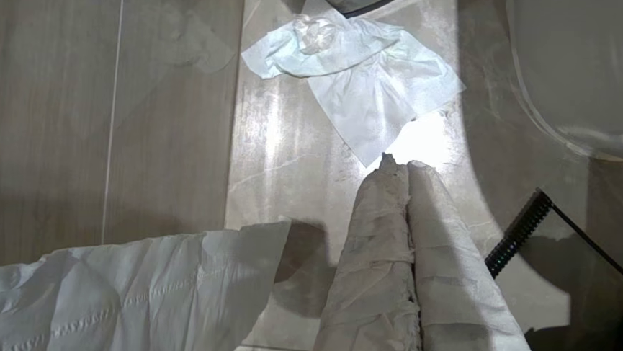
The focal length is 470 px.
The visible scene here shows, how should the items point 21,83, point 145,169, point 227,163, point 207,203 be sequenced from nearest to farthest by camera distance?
point 21,83 → point 145,169 → point 207,203 → point 227,163

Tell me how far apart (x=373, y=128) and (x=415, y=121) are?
0.058 meters

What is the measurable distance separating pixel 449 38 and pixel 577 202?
27.6cm

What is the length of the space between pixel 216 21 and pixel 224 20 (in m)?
0.029

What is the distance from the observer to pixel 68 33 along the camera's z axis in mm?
304

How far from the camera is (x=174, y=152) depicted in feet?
1.529

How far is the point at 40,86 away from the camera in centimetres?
29.0

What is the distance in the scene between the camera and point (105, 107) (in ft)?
1.148

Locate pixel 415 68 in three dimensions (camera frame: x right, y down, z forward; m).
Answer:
(0.138, -0.139, 0.609)

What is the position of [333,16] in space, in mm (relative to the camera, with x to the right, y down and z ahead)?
(29, -197, 596)

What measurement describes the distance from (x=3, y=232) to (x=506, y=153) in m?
0.543

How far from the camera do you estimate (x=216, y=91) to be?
1.835 feet

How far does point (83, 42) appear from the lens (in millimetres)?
319

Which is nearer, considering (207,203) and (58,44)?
(58,44)

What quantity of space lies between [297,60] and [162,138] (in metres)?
0.242

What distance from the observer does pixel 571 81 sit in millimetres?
505

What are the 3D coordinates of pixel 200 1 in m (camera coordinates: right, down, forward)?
(-0.108, -0.173, 0.491)

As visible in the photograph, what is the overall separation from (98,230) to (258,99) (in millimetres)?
322

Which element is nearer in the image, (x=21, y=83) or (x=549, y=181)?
(x=21, y=83)

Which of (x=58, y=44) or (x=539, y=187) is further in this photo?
(x=539, y=187)

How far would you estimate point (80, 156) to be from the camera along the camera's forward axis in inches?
12.97

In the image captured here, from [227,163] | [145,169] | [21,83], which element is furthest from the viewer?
[227,163]

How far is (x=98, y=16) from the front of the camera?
330 millimetres
